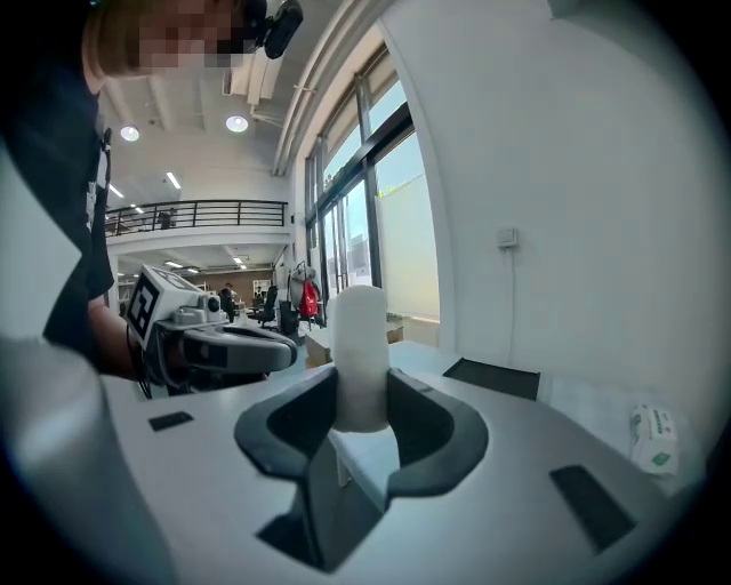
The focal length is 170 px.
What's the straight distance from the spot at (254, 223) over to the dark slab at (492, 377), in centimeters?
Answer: 503.3 cm
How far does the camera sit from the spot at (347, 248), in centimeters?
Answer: 239.2 cm
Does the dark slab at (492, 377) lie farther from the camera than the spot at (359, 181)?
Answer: no
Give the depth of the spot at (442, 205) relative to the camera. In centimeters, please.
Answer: 84.2 cm
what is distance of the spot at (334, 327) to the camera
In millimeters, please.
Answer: 104 mm
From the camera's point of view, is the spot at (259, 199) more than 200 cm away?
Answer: yes
